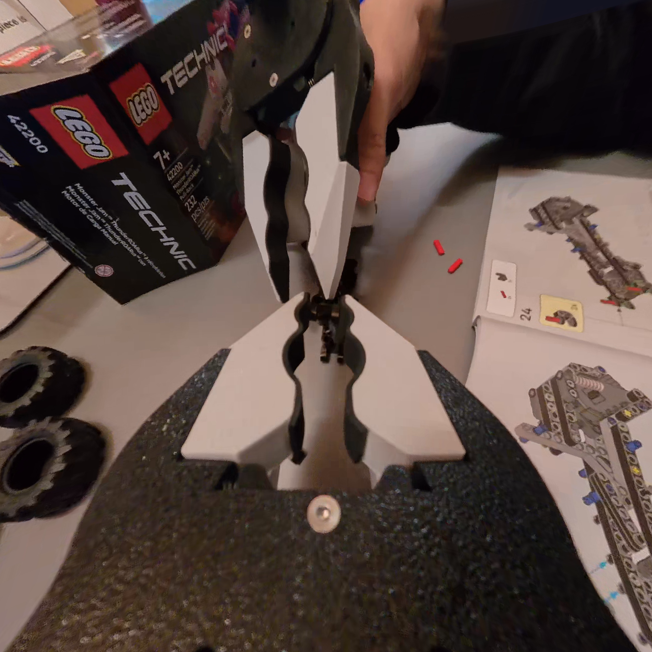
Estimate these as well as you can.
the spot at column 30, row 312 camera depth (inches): 9.9
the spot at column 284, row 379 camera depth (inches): 3.3
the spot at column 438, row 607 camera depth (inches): 1.6
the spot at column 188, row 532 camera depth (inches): 1.9
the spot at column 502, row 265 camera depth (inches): 8.5
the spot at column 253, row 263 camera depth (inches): 10.0
